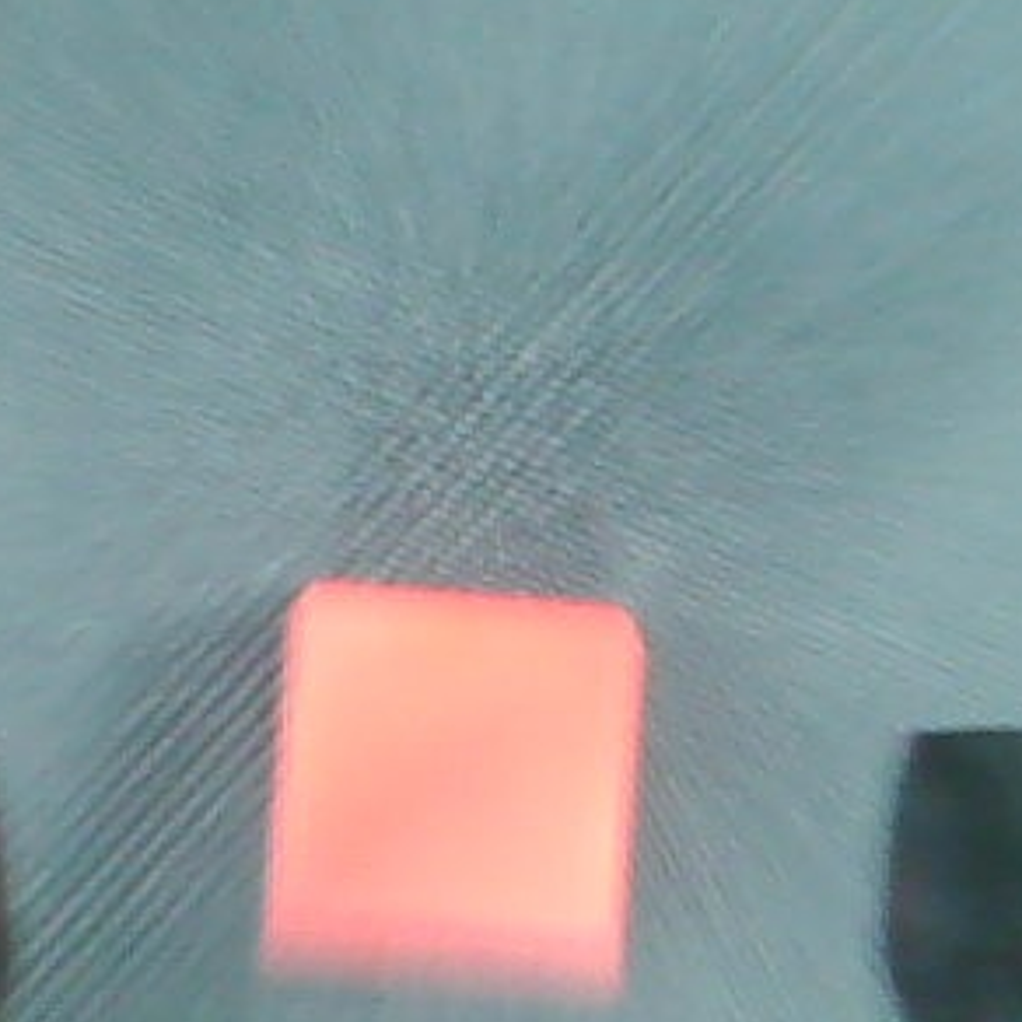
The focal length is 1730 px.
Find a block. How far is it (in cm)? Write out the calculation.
Pixel: (460, 789)
Endpoints: (274, 773), (637, 803)
Size in pixels = sqrt((637 - 274)^2 + (803 - 773)^2) = 364 px
Actual size ≈ 3.9 cm
Depth = focal length * actual size / size in pixels = 1730 * 3.9 / 364 = 18.5 cm
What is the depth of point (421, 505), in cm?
21.9
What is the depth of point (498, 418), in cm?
21.9
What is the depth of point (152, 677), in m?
0.216
